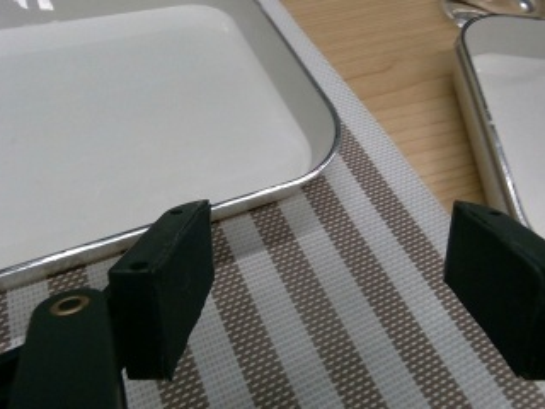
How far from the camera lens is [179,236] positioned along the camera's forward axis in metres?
0.07

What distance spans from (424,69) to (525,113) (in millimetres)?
54

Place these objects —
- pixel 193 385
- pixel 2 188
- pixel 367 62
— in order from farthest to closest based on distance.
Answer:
pixel 367 62
pixel 2 188
pixel 193 385

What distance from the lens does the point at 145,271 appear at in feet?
0.20

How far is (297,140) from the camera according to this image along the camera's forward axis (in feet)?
0.52

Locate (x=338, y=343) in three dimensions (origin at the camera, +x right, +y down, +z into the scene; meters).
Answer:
(0.020, 0.043, 0.113)

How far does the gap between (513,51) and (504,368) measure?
0.536 feet

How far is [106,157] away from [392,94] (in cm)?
13.2

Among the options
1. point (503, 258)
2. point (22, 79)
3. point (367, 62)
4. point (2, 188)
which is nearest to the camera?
point (503, 258)

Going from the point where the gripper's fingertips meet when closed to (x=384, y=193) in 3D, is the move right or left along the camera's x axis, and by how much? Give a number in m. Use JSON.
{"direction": "right", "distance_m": 0.028}

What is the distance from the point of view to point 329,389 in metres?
0.11

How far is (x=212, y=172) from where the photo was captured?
0.478ft

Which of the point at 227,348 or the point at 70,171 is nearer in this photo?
the point at 227,348

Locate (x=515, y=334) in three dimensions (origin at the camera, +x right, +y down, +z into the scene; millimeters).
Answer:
(46, 25, 67)

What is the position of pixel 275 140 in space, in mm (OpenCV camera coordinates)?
(1, -27, 157)

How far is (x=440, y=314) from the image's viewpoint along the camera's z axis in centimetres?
11.9

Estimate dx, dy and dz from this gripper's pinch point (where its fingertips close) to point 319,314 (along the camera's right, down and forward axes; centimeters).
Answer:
(-0.2, 2.7, 0.5)

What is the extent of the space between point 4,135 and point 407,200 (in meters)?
0.16

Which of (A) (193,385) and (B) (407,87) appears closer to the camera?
(A) (193,385)

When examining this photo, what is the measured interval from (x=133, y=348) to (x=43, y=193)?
0.10m

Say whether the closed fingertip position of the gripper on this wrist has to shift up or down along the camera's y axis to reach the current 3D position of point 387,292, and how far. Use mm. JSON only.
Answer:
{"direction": "down", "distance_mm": 22}

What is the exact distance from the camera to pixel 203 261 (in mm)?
84

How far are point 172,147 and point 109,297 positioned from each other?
0.10 m

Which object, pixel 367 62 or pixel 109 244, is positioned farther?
pixel 367 62

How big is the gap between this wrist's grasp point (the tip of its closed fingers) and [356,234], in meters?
0.03

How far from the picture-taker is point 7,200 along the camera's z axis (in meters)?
0.14

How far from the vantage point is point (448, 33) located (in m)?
0.21
